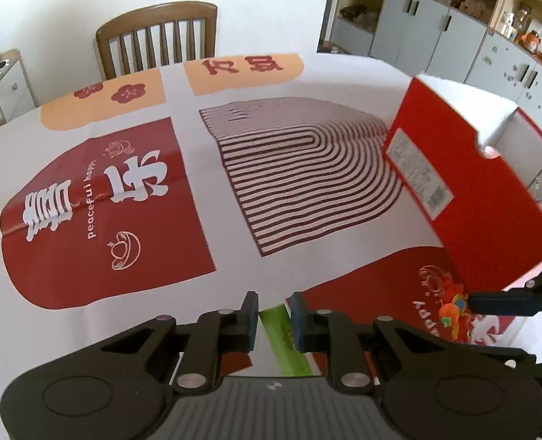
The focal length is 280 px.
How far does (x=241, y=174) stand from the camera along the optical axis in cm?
26.4

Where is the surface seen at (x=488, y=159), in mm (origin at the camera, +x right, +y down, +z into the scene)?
(175, -51, 172)

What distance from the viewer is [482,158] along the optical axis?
17.8cm

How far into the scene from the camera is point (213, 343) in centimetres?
7.9

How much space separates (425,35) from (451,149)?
7.331ft

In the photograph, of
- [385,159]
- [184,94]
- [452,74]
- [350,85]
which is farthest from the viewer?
[452,74]

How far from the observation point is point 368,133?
0.325 m

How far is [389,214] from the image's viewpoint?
257 mm

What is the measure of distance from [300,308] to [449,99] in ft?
1.018

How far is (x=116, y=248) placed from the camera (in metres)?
0.202

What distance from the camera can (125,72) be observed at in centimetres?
84.1

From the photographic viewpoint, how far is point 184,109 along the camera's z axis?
0.331 m

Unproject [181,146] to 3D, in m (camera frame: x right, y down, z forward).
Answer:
(-0.090, -0.075, 0.268)

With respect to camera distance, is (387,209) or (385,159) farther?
(385,159)

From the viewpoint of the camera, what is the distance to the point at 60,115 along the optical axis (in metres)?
0.314

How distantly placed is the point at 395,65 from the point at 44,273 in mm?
2648

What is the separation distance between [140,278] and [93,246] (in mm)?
55

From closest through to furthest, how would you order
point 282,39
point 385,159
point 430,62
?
point 385,159 → point 282,39 → point 430,62

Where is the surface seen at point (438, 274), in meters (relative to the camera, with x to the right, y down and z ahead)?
(0.154, 0.049, 0.221)

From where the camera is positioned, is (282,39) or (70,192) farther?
(282,39)

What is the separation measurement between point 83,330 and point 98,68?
106.2cm

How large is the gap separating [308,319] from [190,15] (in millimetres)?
1101

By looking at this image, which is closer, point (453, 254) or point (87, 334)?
point (87, 334)
